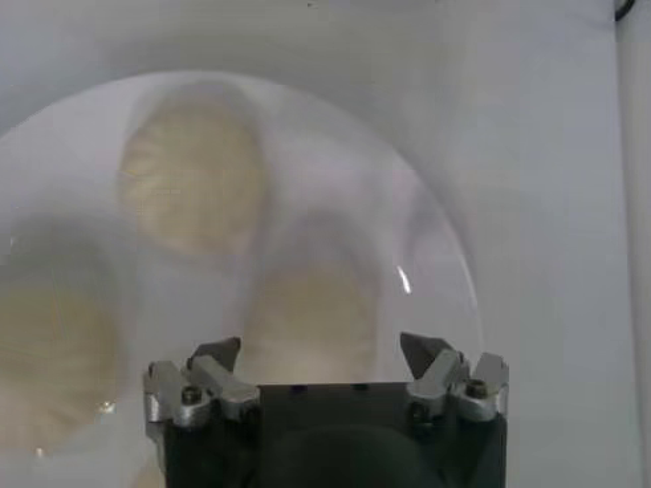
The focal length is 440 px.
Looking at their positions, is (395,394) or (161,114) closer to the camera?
(395,394)

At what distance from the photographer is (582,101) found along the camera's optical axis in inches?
13.24

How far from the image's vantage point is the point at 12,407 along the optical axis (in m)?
0.22

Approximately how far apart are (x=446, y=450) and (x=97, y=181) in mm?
220

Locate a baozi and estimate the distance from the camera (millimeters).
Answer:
(314, 299), 269 millimeters

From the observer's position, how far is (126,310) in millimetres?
243

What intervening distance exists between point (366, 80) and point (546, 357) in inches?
8.90

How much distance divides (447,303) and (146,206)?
19.1cm

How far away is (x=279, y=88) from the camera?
0.846 ft

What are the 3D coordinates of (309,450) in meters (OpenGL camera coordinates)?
(-0.005, -0.060, -0.125)

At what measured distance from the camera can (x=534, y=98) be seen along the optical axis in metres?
0.33

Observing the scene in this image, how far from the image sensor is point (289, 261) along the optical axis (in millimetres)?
268

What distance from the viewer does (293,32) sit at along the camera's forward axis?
0.955 feet

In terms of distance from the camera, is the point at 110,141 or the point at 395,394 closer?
the point at 395,394

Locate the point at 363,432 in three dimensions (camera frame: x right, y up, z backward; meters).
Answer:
(0.012, -0.057, -0.132)

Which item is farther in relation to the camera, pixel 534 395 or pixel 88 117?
pixel 534 395

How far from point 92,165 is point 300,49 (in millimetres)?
151

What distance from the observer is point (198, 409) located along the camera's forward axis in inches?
5.37
